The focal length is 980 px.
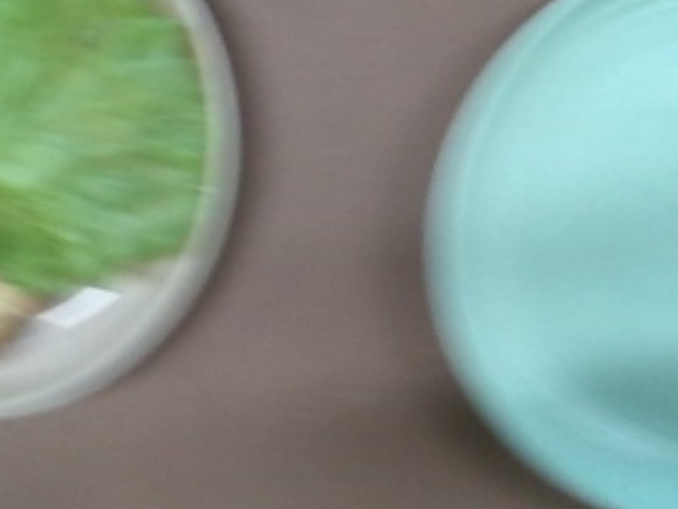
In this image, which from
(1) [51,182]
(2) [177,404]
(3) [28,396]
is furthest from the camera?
(2) [177,404]

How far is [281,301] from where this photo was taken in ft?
1.171

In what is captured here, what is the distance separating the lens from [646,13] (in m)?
0.326

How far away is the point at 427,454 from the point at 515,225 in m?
0.090

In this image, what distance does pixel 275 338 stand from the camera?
35.9cm

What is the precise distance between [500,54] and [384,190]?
0.204ft

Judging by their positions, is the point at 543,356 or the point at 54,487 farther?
the point at 54,487

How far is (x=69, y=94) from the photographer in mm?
310

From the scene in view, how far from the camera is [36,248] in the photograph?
32.0cm

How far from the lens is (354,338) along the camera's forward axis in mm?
357

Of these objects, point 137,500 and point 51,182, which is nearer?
point 51,182

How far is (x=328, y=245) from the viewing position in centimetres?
35.3

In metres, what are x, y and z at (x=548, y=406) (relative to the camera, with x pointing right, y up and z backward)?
(0.071, -0.052, -0.345)

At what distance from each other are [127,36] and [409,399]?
0.533 ft

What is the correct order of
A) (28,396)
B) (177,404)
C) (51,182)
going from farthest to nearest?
(177,404) > (28,396) > (51,182)

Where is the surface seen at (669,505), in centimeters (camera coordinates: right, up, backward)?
(11.1, -8.5, -34.2)

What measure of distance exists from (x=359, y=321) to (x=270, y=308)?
3.2cm

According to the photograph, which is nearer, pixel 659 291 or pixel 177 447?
pixel 659 291

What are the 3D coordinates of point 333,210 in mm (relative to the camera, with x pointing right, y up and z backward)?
(-2, 16, -351)

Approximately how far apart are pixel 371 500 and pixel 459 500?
3.2cm

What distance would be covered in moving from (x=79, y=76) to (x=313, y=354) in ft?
0.425

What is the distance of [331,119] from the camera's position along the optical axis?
1.137 ft

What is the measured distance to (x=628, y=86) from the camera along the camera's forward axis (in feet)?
1.095
